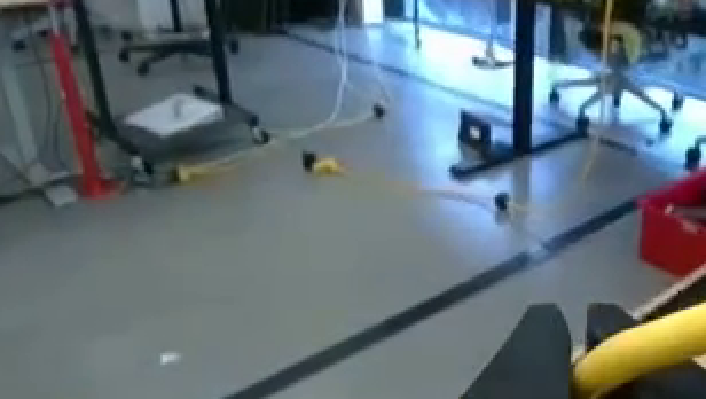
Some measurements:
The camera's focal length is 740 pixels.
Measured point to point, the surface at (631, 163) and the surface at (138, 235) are 2.05 m apart.
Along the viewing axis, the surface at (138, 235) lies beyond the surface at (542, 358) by 2.80 m.
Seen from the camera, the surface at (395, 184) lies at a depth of 3.16 m.
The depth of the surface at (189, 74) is 4.61 m.
